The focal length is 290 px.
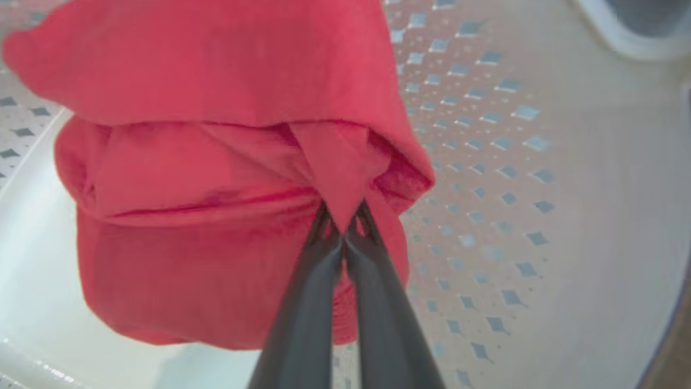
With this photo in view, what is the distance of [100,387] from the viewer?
18.2 cm

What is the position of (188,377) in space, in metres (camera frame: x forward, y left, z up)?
(0.192, 0.102, -0.119)

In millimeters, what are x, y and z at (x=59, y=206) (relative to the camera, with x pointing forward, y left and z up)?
(157, 159, -7)

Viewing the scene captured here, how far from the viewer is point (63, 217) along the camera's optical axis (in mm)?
160

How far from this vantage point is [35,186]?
0.148 meters

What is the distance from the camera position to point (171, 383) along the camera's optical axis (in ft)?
0.624

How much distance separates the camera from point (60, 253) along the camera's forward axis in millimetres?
164

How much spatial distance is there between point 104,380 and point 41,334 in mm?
47

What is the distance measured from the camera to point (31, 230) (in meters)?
0.155

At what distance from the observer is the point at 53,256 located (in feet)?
0.537

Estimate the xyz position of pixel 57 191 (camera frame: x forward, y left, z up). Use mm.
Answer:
(155, 158, 1)

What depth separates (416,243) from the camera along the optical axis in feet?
0.508

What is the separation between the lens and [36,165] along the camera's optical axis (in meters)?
0.143
